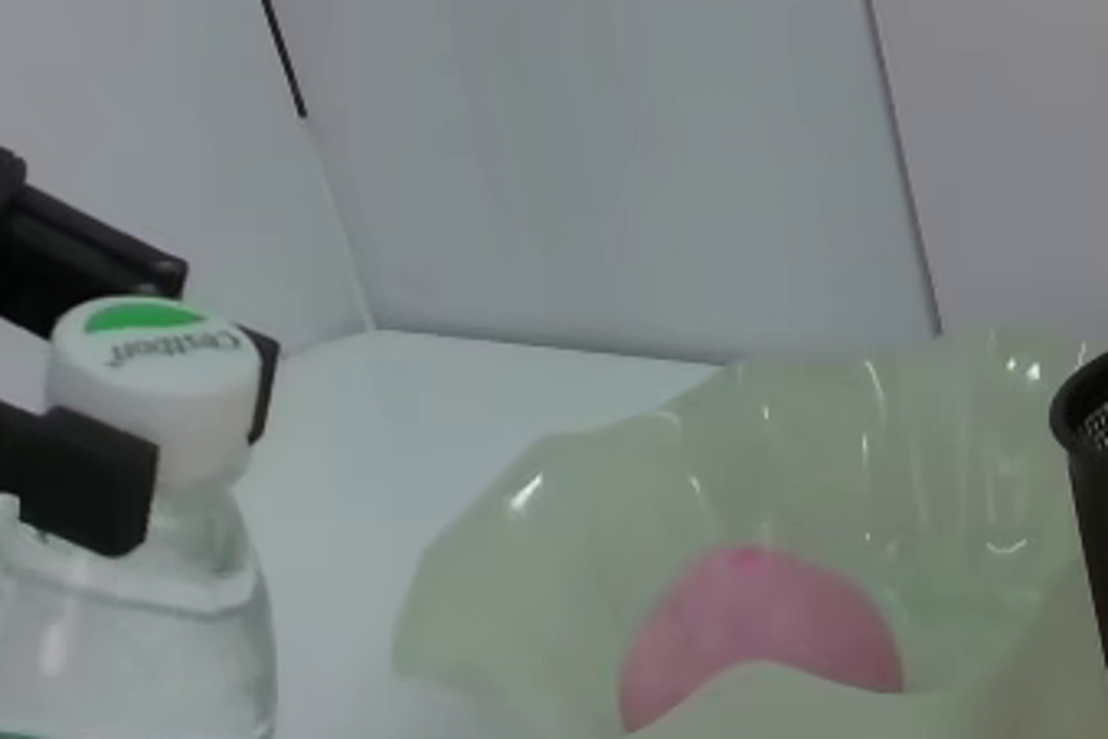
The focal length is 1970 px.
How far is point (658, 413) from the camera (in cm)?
56.9
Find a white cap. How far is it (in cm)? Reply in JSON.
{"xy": [148, 367], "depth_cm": 33.3}
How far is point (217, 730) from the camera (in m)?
0.34
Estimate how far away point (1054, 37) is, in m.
0.62
